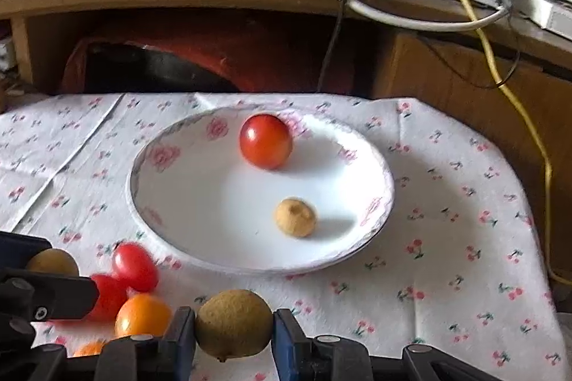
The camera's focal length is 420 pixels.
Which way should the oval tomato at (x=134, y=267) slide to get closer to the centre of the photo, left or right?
Right.
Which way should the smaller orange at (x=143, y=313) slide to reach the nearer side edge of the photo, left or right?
Left.
